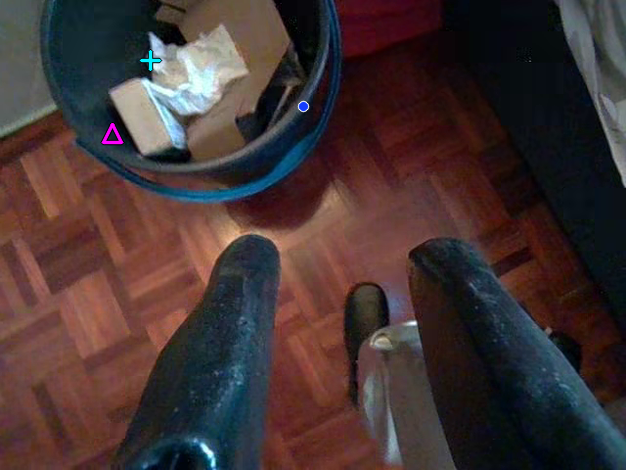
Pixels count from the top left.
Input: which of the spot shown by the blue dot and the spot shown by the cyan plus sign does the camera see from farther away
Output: the spot shown by the cyan plus sign
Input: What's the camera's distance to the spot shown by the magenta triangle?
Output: 440 millimetres
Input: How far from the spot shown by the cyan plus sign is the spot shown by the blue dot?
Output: 237 millimetres
